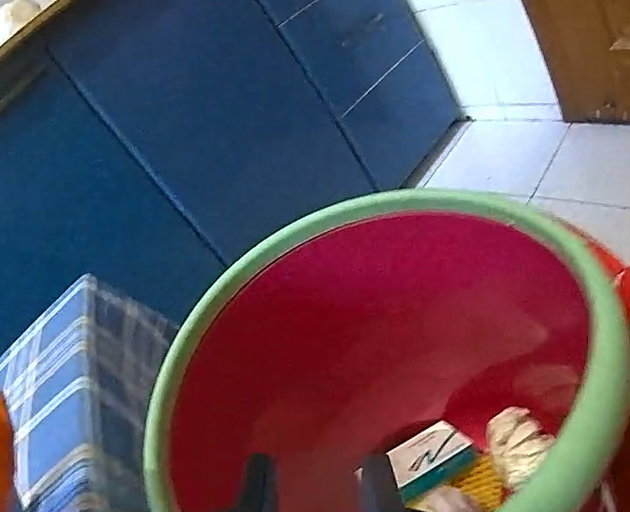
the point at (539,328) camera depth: 30 centimetres
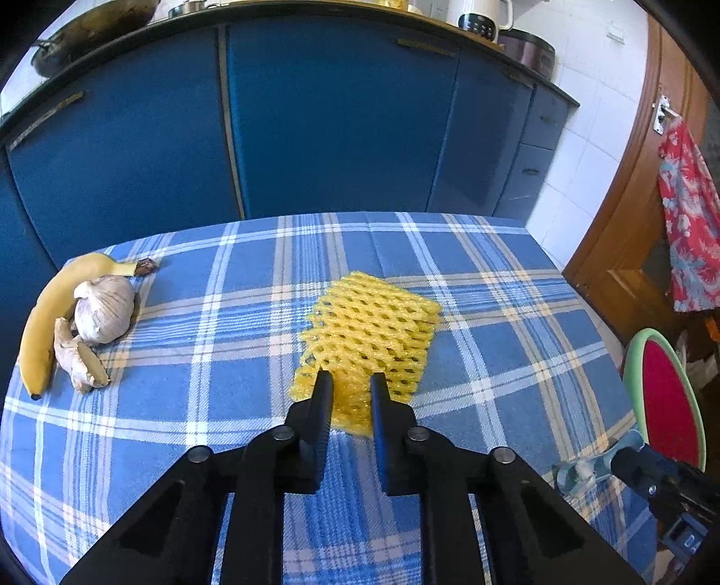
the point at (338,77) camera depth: 34 centimetres
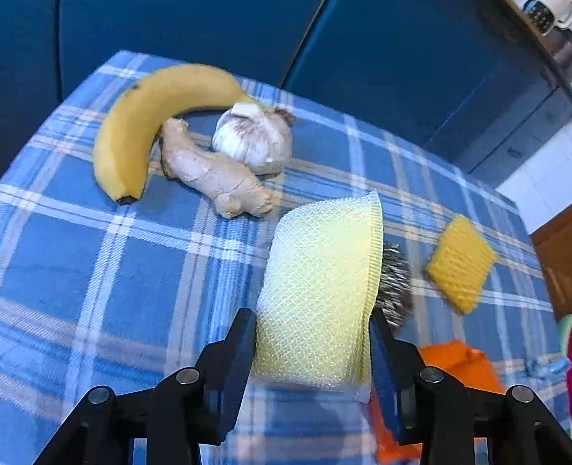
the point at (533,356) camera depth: 22 centimetres
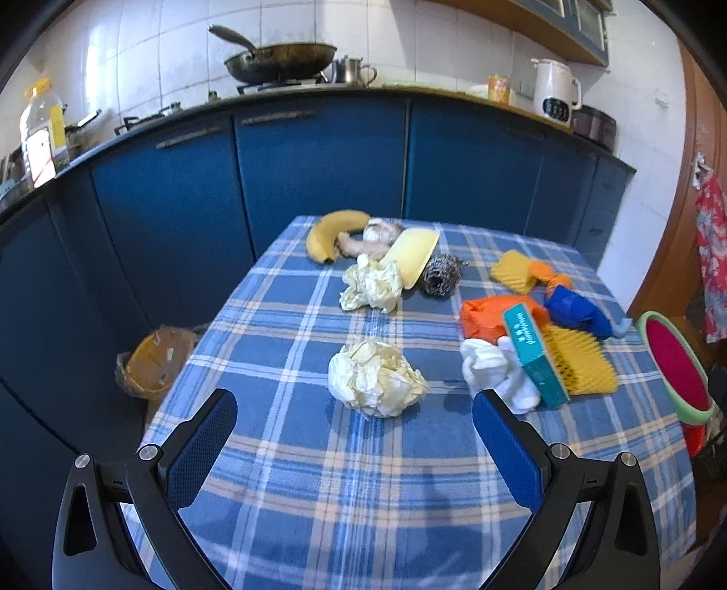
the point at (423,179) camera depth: 63 centimetres
